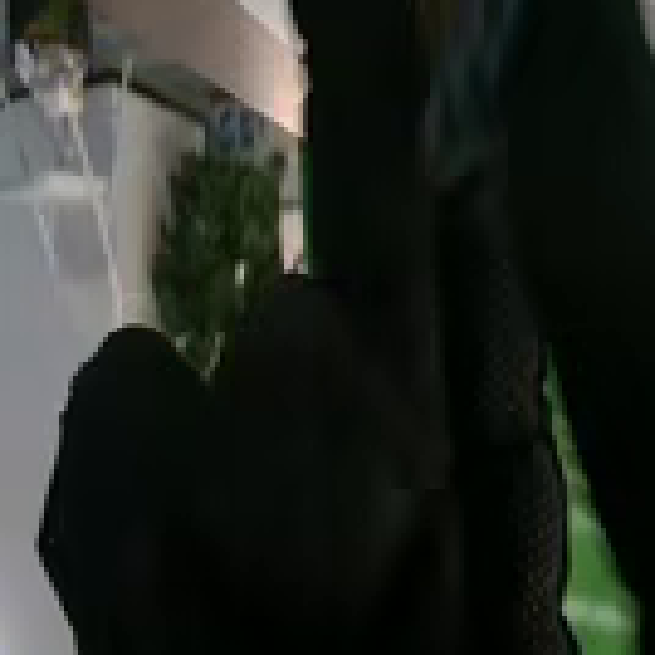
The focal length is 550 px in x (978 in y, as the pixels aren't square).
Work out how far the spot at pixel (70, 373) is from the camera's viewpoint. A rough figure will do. Depth: 2.85 metres.
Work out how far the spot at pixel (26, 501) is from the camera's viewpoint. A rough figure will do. Depth: 2.94 metres.
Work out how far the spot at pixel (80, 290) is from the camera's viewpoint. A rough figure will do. Depth: 2.82 metres.
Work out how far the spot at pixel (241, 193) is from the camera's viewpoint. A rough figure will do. Depth: 2.89 metres.
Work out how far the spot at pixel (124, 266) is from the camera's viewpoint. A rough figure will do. Depth: 2.79 metres.
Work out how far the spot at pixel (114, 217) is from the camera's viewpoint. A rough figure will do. Depth: 2.74 metres.
